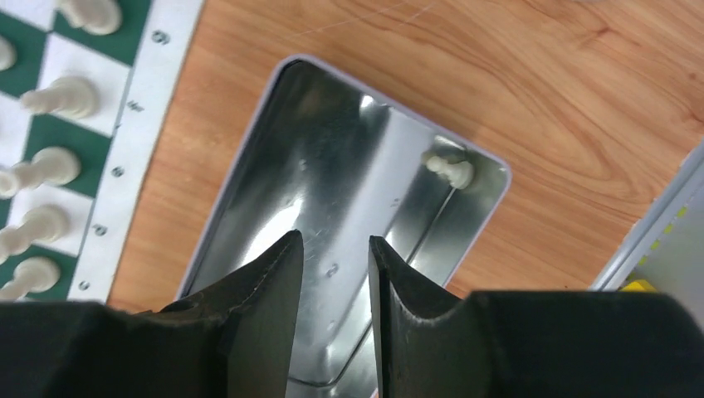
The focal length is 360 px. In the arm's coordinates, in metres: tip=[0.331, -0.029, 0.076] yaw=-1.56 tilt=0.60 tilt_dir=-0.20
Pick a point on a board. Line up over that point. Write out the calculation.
Board: pixel (130, 60)
Spot straight below the gripper: (324, 198)
Error right in the picture ≈ -0.092 m
Error up in the picture ≈ 0.076 m
Picture right, in the arm's axes = (cos(yaw), sin(yaw)) = (cos(-1.56), sin(-1.56)) = (0.011, -1.000)
Picture up, in the arm's axes = (-sin(yaw), cos(yaw)) = (1.000, 0.011)
Move = error right · picture right + error up · picture up = -0.092 · (0.011, -1.000) + 0.076 · (1.000, 0.011) = (0.075, 0.093) m
New position = tip + move = (0.331, -0.029) + (0.075, 0.093) = (0.406, 0.064) m
Distance to move = √(0.075² + 0.093²) = 0.119 m
Lined up to begin with (within 0.02 m)? 0.119 ≥ 0.02, so no
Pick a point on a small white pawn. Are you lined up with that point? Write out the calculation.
Small white pawn: pixel (69, 97)
Spot straight below the gripper: (324, 198)
Error right in the picture ≈ -0.119 m
Error up in the picture ≈ 0.059 m
Picture right, in the arm's axes = (cos(yaw), sin(yaw)) = (cos(-1.56), sin(-1.56)) = (0.011, -1.000)
Picture up, in the arm's axes = (-sin(yaw), cos(yaw)) = (1.000, 0.011)
Move = error right · picture right + error up · picture up = -0.119 · (0.011, -1.000) + 0.059 · (1.000, 0.011) = (0.058, 0.120) m
New position = tip + move = (0.331, -0.029) + (0.058, 0.120) = (0.389, 0.091) m
Distance to move = √(0.058² + 0.120²) = 0.133 m
Lined up (within 0.02 m)? 0.133 ≥ 0.02, so no
